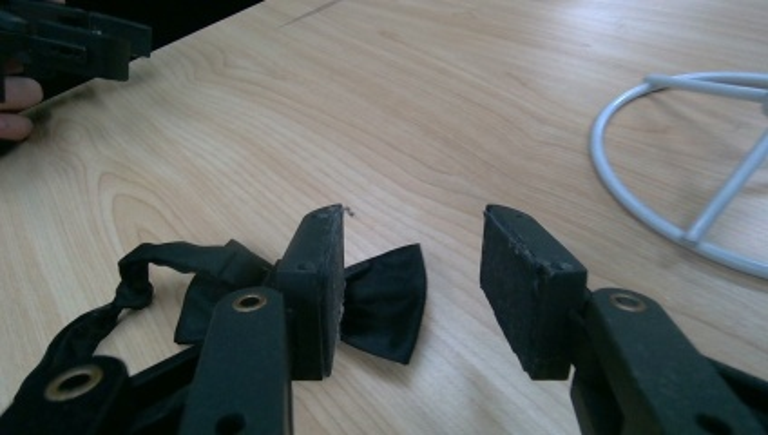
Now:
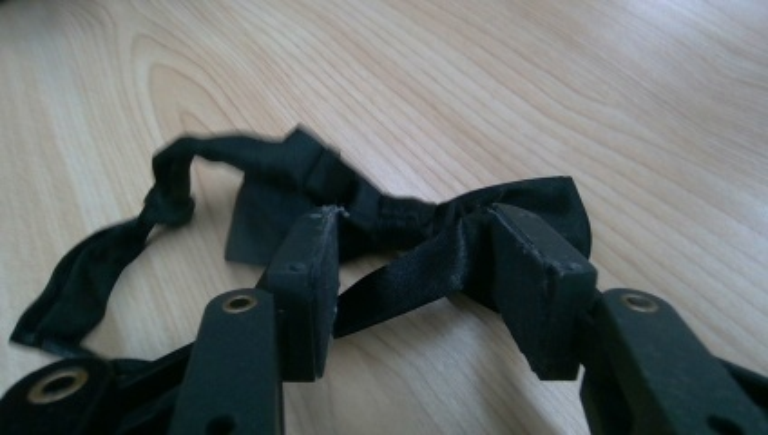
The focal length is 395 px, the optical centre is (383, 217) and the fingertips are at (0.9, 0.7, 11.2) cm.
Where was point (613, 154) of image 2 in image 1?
[454, 211]
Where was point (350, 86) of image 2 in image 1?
[265, 189]
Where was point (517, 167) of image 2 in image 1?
[386, 233]
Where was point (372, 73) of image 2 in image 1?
[281, 177]
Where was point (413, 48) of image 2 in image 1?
[312, 152]
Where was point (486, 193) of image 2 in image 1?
[369, 263]
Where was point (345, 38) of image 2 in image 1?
[261, 153]
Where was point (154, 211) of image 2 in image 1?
[122, 298]
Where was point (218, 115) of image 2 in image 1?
[166, 227]
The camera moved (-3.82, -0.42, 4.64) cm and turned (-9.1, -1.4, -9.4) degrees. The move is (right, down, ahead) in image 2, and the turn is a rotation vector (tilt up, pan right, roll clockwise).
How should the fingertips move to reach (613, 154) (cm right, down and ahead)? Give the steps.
Same point in image 1: (454, 211)
Lens distortion: small
Without the rotation = (454, 211) rotated by (9.1, 1.4, 9.4) degrees = (470, 160)
Shift in x = 470 - 613 = -143 px
Pixels from centre = 470 - 383 = 87 px
Depth = (focal length × move right - pixels from centre × move ahead) / shift = (395 × (-3.82) - 87 × 4.64) / (-143) = (-1508.9 - 403.68) / (-143) = -1912.58 / (-143) = 13.4 cm
Right of the camera = (x - centre x) × depth / focal length = (613 - 383) × 13.4 / 395 = 7.8 cm
Down from the camera = (y - centre y) × depth / focal length = (154 - 217) × 13.4 / 395 = -2.1 cm
Offset = (right, down, depth) - fingertips = (7.8, -2.1, 13.4) - (0.9, 0.7, 11.2) = (6.9, -2.8, 2.2) cm
If I closed now, would that point be between the fingertips? no
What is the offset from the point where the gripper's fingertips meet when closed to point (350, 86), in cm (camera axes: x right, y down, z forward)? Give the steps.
Same point in image 1: (265, 189)
Lens distortion: small
Without the rotation = (265, 189) rotated by (9.1, 1.4, 9.4) degrees = (284, 107)
Shift in x = 284 - 350 = -66 px
Pixels from centre = 284 - 383 = -99 px
Depth = (focal length × move right - pixels from centre × move ahead) / shift = (395 × (-3.82) - (-99) × 4.64) / (-66) = (-1508.9 - (-459.36)) / (-66) = -1049.54 / (-66) = 15.9 cm
Right of the camera = (x - centre x) × depth / focal length = (350 - 383) × 15.9 / 395 = -1.3 cm
Down from the camera = (y - centre y) × depth / focal length = (86 - 217) × 15.9 / 395 = -5.3 cm
Offset = (right, down, depth) - fingertips = (-1.3, -5.3, 15.9) - (0.9, 0.7, 11.2) = (-2.2, -6.0, 4.7) cm
If I closed now, would that point be between the fingertips? no
